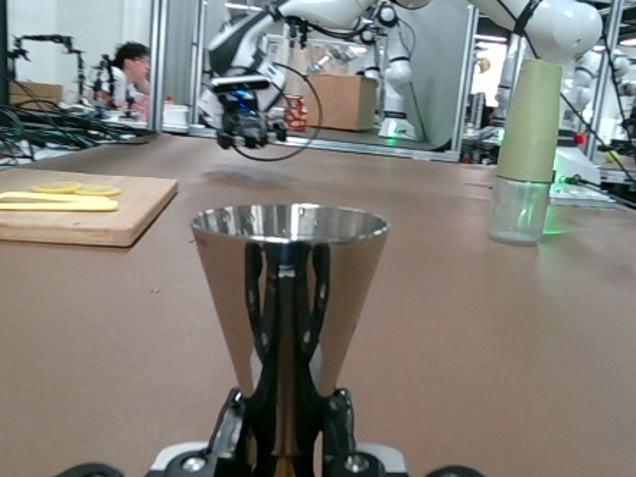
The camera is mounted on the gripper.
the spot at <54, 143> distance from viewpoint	130 cm
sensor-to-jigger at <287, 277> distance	11 cm
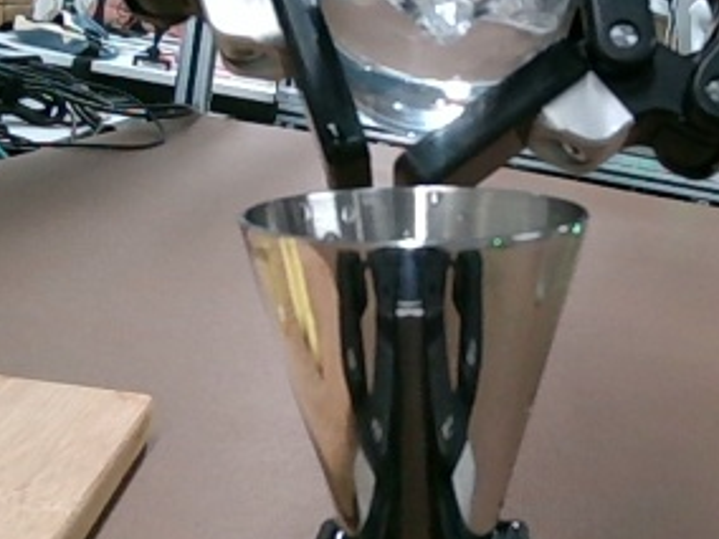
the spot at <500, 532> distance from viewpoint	16 cm
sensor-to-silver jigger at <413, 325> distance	11 cm
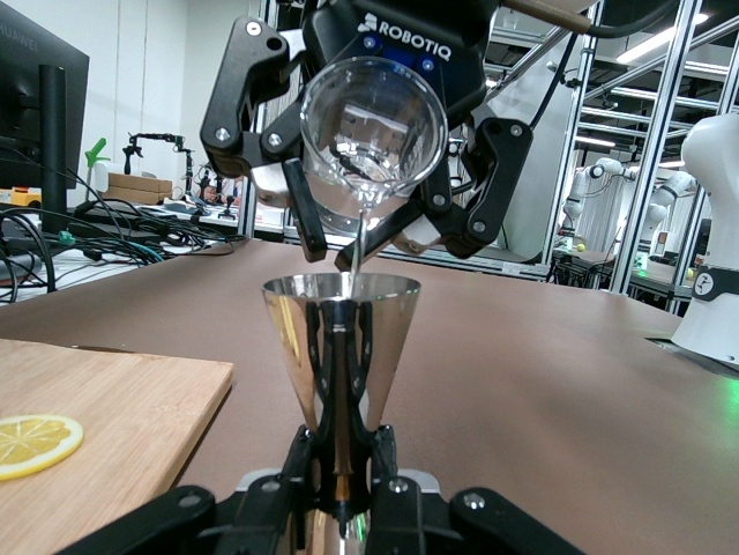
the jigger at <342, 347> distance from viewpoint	11 cm
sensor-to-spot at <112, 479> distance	23 cm
